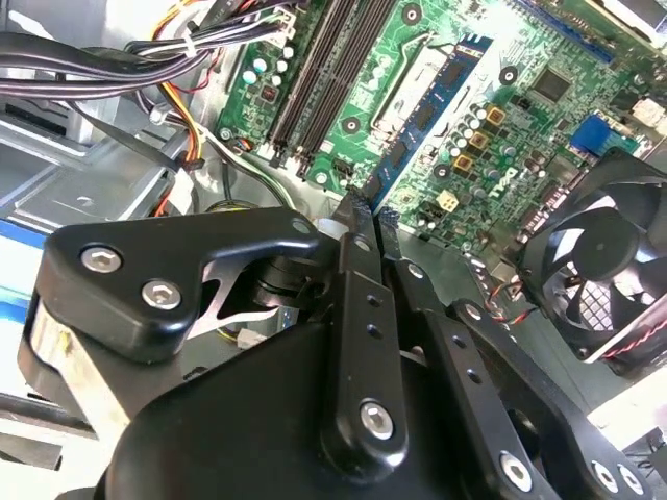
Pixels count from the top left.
Query: From where this photo was taken, how far away is the black fan located at (604, 271)?
A: 13.1cm
B: 21.6cm
C: 7.9cm
D: 35.7cm
Result: B: 21.6cm
Query: I'd like the distance from the camera to point (85, 167).
A: 12.9cm
B: 18.8cm
Result: B: 18.8cm
Query: What's the range from the camera to point (275, 100)?
A: 26.4cm
B: 51.0cm
Result: A: 26.4cm
Query: Give me the range from the camera to point (32, 85).
A: 72.3cm
B: 8.3cm
C: 17.1cm
D: 35.1cm
Result: C: 17.1cm
Query: depth of point (187, 180)
A: 14.2cm
B: 22.1cm
Result: B: 22.1cm
Query: Guess how far point (644, 249) is from the lens.
A: 4.3cm
B: 44.1cm
C: 20.3cm
D: 9.3cm
Result: C: 20.3cm
Query: Is point (60, 45) set back farther from the camera than point (379, 347)?
A: Yes
B: No
Result: A: Yes
